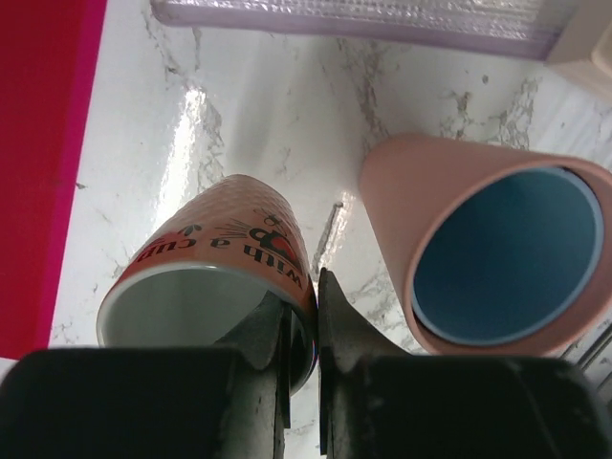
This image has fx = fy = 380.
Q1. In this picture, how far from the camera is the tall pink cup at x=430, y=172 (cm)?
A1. 14.3 cm

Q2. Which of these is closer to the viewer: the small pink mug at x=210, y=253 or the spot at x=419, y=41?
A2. The small pink mug at x=210, y=253

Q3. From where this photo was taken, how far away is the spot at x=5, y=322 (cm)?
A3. 25.6 cm

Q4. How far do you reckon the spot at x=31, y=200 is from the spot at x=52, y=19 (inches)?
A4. 4.1 in

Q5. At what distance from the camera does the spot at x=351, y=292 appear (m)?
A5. 0.280 m

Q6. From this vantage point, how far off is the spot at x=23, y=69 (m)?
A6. 0.196 m

